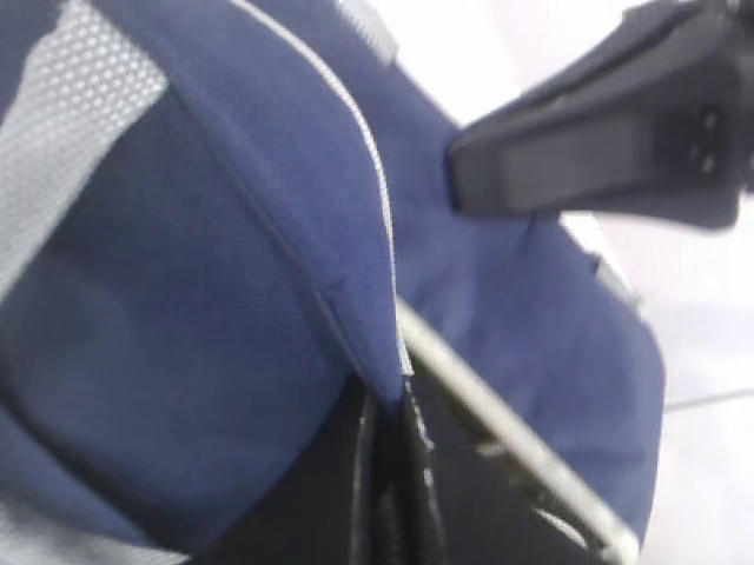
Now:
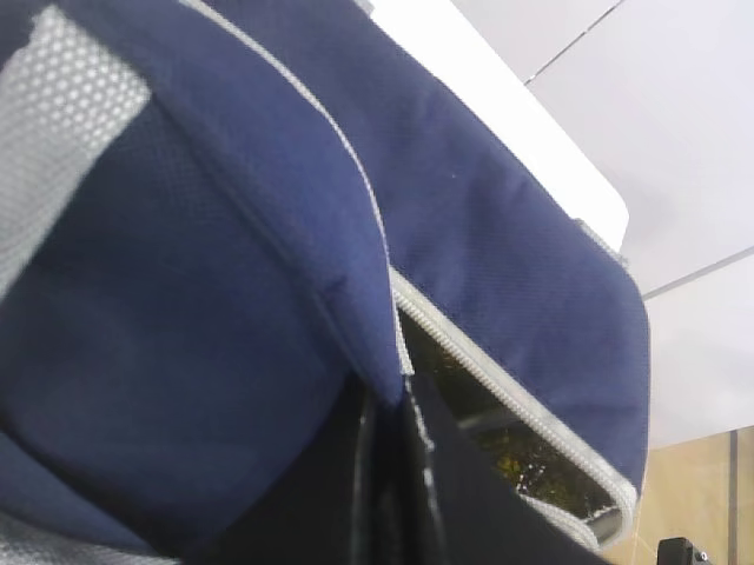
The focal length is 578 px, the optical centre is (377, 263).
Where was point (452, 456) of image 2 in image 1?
on the gripper
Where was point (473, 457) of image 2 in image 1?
on the gripper
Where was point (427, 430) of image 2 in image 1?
on the gripper
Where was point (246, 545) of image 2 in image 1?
on the gripper
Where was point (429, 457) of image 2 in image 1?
on the gripper
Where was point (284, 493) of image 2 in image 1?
on the gripper
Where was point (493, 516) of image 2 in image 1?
on the gripper
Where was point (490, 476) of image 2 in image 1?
on the gripper
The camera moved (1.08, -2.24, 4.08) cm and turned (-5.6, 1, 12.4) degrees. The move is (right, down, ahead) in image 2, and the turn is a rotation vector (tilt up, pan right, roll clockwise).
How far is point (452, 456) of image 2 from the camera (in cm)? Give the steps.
In image 1: it moves with the camera, so can't triangulate
Estimated depth ≈ 9.0 cm
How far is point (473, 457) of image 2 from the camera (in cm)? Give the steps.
In image 1: it moves with the camera, so can't triangulate
Estimated depth ≈ 9.0 cm
